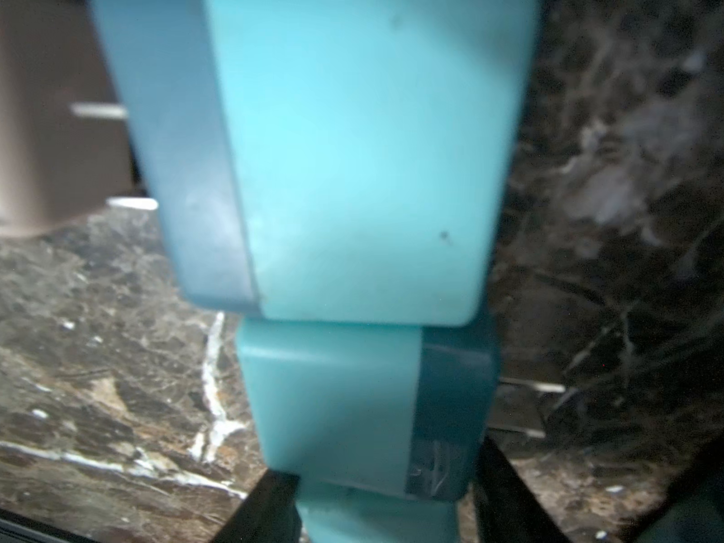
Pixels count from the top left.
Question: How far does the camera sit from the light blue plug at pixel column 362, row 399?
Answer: about 5.2 cm

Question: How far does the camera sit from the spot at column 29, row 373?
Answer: about 11.1 cm

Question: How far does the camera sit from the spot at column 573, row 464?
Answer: about 8.9 cm

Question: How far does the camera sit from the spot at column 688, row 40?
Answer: about 4.4 cm

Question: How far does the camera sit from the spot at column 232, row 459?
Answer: about 11.7 cm

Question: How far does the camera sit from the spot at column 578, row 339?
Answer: about 7.0 cm

